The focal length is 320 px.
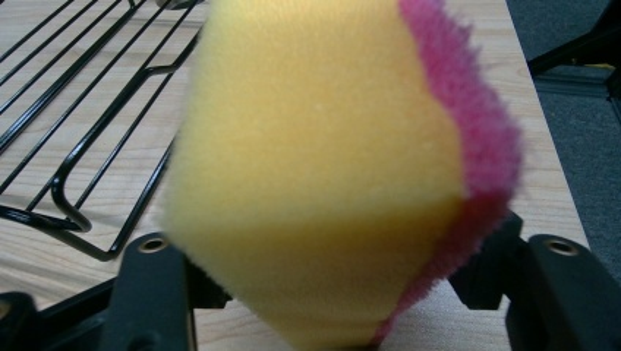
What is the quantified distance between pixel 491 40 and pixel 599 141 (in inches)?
38.41

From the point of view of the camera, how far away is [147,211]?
152 mm

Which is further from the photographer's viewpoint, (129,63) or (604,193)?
(604,193)

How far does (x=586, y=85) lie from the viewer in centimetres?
99.7

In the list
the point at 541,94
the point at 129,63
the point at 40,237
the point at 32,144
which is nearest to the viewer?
the point at 40,237

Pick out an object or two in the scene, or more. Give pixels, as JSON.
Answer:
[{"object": "wire rack", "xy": [75, 146]}, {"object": "sponge", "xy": [322, 167]}]

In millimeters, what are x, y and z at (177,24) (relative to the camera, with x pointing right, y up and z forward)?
(-102, 117, 244)

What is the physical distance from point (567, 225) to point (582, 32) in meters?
1.43

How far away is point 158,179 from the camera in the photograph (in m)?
0.16

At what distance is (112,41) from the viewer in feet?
0.79

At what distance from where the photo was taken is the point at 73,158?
97 millimetres

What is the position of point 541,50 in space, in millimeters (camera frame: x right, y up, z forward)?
(808, 437, 1103)

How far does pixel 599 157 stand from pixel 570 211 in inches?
39.07

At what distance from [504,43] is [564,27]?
1.34 meters

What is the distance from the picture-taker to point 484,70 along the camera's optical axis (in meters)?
0.19

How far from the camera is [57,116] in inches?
7.81

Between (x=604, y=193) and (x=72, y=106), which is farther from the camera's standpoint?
(x=604, y=193)

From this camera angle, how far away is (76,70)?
0.22 metres
